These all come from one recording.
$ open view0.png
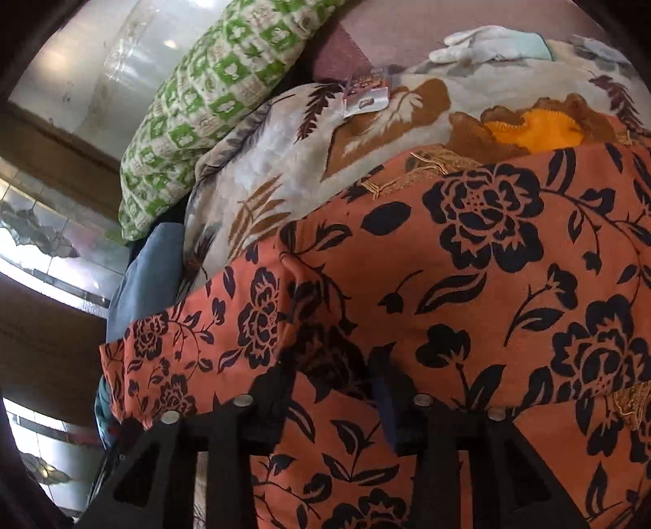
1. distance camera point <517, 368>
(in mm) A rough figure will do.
84
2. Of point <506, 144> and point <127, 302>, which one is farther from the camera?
point <127, 302>
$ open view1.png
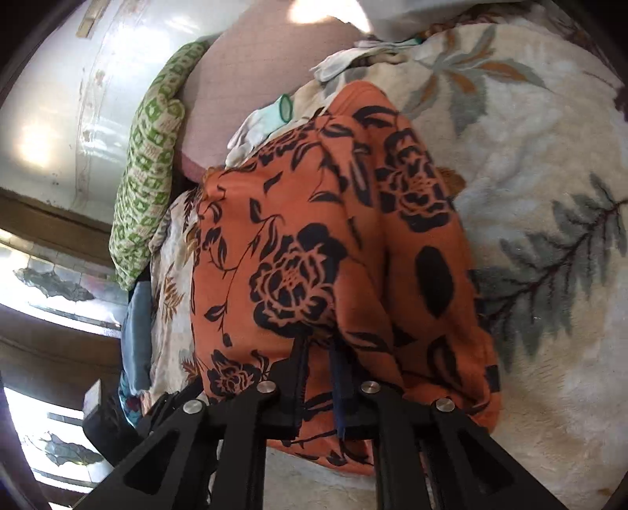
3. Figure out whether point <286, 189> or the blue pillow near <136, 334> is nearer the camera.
point <286, 189>
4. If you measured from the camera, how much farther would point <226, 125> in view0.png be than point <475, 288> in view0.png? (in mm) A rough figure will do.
183
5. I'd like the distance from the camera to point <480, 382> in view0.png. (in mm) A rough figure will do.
94
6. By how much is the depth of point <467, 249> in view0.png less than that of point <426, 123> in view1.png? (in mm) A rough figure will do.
43
